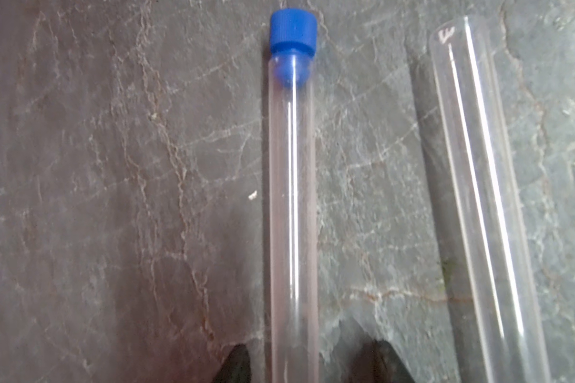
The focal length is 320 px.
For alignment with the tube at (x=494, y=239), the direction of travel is right.
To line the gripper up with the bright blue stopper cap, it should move 1 cm to the left and 8 cm up.
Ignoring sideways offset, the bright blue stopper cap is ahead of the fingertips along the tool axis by 5 cm.
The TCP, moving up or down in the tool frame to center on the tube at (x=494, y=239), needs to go 3 cm up.
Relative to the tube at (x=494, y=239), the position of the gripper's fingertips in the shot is lower.
